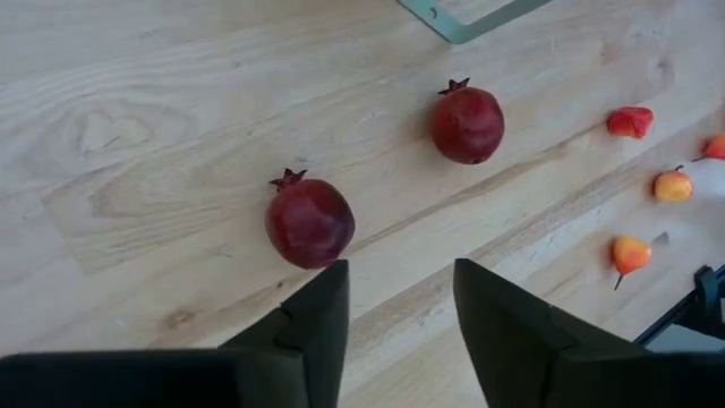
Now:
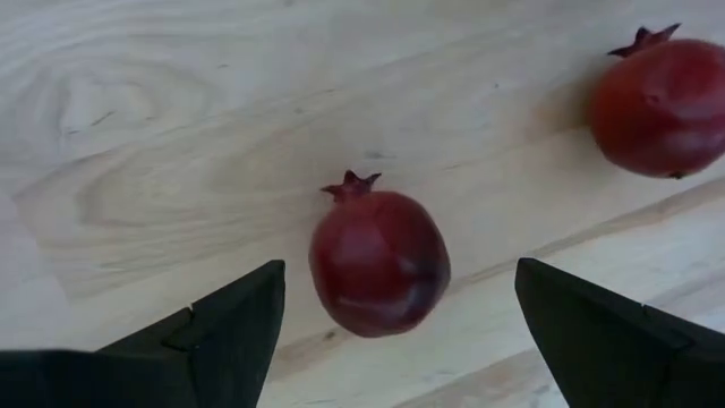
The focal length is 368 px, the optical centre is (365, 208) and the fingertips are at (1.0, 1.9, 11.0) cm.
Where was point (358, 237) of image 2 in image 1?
[299, 204]
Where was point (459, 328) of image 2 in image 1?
[368, 273]
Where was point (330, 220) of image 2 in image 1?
[277, 199]
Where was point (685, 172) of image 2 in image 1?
[481, 159]
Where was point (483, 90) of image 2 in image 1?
[365, 116]
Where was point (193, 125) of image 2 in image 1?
[176, 144]
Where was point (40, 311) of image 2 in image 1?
[58, 286]
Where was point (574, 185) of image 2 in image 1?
[429, 173]
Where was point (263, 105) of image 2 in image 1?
[224, 130]
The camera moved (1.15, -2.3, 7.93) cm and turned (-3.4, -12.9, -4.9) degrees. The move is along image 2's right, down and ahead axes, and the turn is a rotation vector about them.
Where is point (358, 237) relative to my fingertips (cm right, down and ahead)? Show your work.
Same point in image 1: (299, 204)
Lens distortion: small
With the camera's turn undone = (299, 204) rotated by (3.4, 12.9, 4.9) degrees = (384, 180)
Parallax in y = 180 - 237 = -57 px
Pixels from centre = 180 - 208 = -28 px
Depth = (focal length * move down - pixels from centre * move ahead) / parallax = (368 * (-2.3) - (-28) * 7.93) / (-57) = (-846.4 - (-222.04)) / (-57) = -624.36 / (-57) = 11.0 cm
Right of the camera = (x - centre x) * depth / focal length = (358 - 365) * 11.0 / 368 = -0.2 cm
Down from the camera = (y - centre y) * depth / focal length = (237 - 208) * 11.0 / 368 = 0.9 cm
Offset = (right, down, depth) - fingertips = (-0.2, 0.9, 11.0) - (1.0, 1.9, 11.0) = (-1.2, -1.0, 0.0) cm
Between the fingers? yes
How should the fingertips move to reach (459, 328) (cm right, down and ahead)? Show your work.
Same point in image 1: (368, 273)
Lens distortion: small
With the camera's turn undone = (368, 273) rotated by (3.4, 12.9, 4.9) degrees = (447, 256)
Parallax in y = 256 - 328 = -72 px
Pixels from centre = 256 - 208 = 48 px
Depth = (focal length * move down - pixels from centre * move ahead) / parallax = (368 * (-2.3) - 48 * 7.93) / (-72) = (-846.4 - 380.64) / (-72) = -1227.04 / (-72) = 17.0 cm
Right of the camera = (x - centre x) * depth / focal length = (459 - 365) * 17.0 / 368 = 4.3 cm
Down from the camera = (y - centre y) * depth / focal length = (328 - 208) * 17.0 / 368 = 5.5 cm
Offset = (right, down, depth) - fingertips = (4.3, 5.5, 17.0) - (1.0, 1.9, 11.0) = (3.3, 3.6, 6.0) cm
Between the fingers? no
